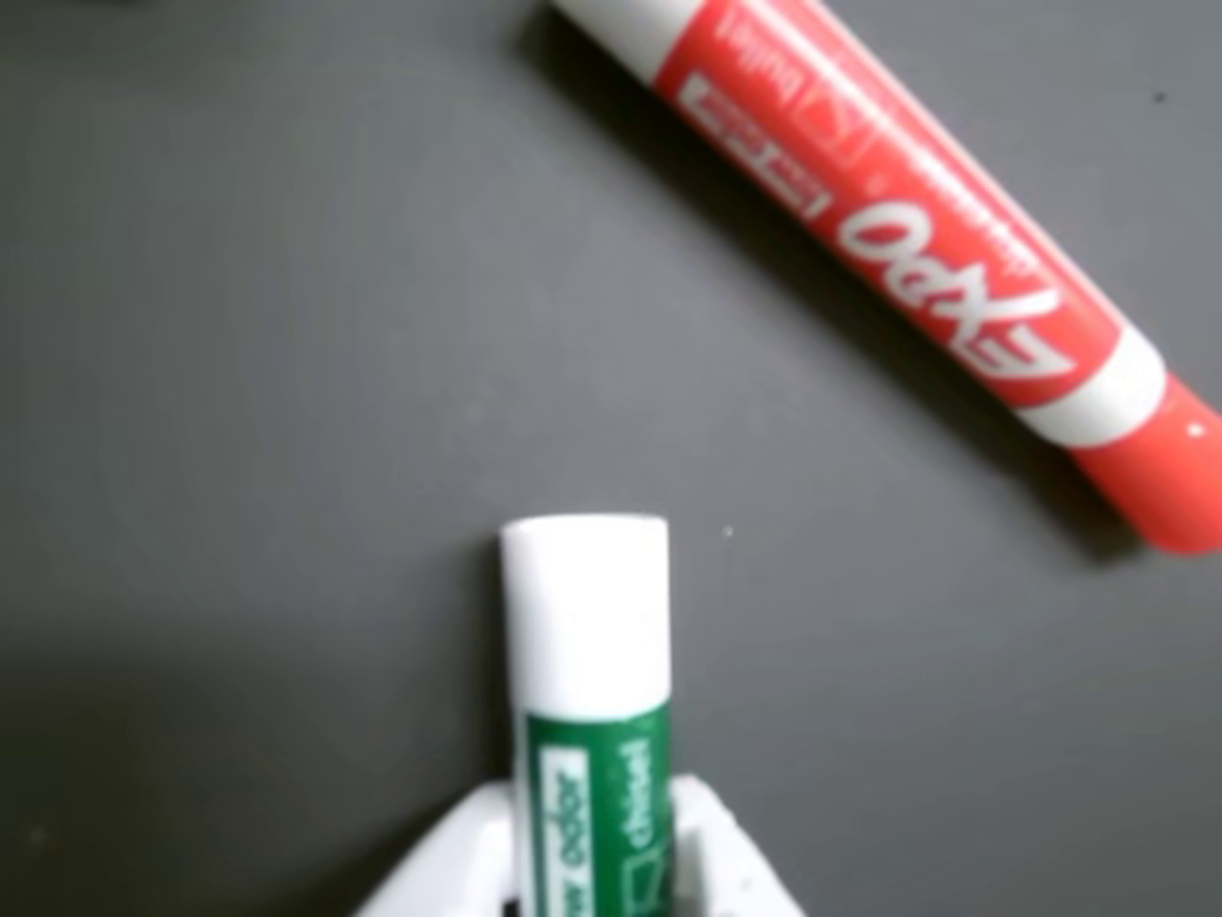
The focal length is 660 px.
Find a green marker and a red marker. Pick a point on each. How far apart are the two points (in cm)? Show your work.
Green marker: pixel (587, 577), depth ≈ 7.7 cm
Red marker: pixel (770, 77), depth ≈ 8.2 cm
Difference in the image plane ≈ 6.5 cm
Depth difference = 8.2 − 7.7 = 0.5 cm
Straight-line distance = √(difference in the image plane² + depth difference²) = √(6.5² + 0.5²) = 6.5 cm
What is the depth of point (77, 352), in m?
0.084
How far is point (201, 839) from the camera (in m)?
0.090
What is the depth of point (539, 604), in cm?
7.9
